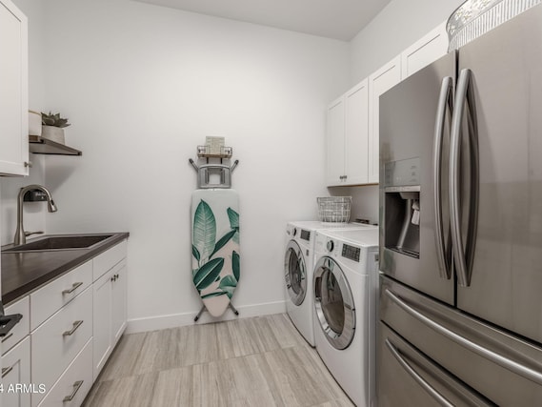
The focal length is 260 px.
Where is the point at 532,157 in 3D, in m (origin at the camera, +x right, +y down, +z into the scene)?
(0.68, -0.12, 0.64)

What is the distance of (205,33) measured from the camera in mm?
2556

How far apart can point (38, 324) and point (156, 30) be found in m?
2.51

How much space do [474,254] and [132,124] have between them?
2641mm

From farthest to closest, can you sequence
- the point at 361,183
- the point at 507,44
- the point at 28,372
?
the point at 361,183, the point at 28,372, the point at 507,44

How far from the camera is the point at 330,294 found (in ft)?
5.91

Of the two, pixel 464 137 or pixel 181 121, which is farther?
pixel 181 121

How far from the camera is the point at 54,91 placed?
2.25 m

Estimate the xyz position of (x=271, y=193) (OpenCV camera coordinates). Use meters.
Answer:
(0.01, -0.10, 2.74)

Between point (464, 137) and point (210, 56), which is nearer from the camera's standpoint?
point (464, 137)

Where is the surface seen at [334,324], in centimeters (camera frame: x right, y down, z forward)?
(43, 81, 172)

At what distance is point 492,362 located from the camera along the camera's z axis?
73cm

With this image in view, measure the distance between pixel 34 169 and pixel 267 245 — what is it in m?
2.04

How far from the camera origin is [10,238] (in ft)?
5.91

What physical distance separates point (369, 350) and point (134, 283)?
206 centimetres

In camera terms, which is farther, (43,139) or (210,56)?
(210,56)

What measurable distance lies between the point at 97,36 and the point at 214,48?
996 millimetres

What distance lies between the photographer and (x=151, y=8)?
243 centimetres

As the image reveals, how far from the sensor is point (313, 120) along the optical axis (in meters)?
2.87

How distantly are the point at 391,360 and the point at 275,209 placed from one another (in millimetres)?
1782

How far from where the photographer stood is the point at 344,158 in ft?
8.12

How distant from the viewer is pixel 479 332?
77 centimetres

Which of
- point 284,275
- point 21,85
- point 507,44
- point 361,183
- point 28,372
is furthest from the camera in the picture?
point 284,275
